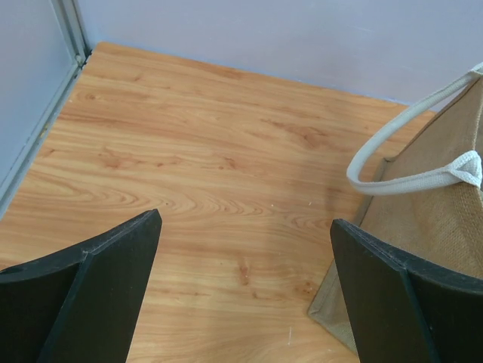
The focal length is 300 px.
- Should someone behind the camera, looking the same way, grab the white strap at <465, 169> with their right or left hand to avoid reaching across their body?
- Right
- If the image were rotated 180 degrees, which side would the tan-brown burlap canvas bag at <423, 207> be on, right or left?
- Left
